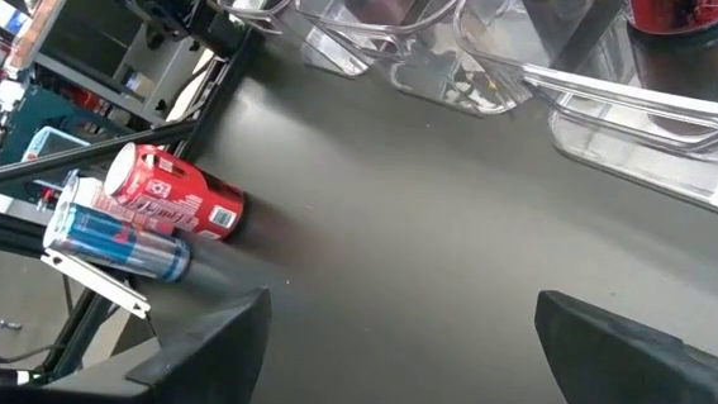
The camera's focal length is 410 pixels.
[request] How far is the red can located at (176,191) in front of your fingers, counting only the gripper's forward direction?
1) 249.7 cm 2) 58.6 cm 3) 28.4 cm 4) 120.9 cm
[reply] 3
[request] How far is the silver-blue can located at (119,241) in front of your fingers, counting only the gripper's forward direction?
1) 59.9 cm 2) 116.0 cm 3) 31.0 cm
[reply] 3
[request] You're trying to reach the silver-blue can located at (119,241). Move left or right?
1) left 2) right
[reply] 1
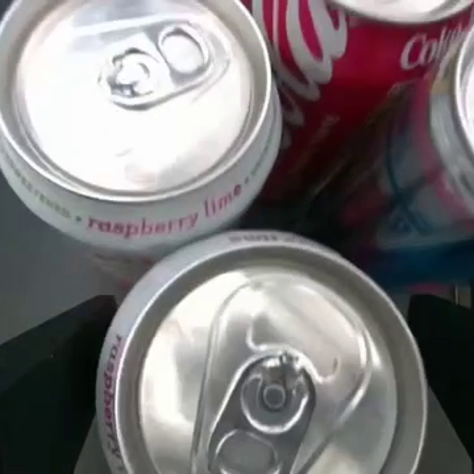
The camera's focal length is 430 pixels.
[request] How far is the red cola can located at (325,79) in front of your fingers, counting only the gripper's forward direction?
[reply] 1.9 cm.
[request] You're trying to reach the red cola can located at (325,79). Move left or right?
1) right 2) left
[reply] 1
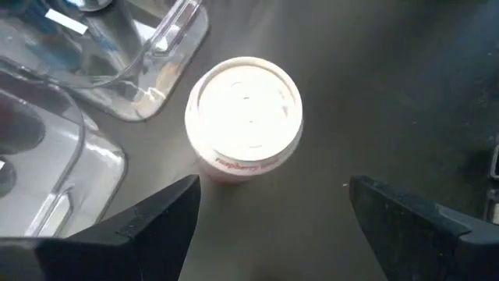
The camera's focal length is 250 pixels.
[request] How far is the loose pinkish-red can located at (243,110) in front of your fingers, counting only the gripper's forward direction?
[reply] 2.9 cm.
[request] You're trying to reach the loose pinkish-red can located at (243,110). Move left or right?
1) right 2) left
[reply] 2
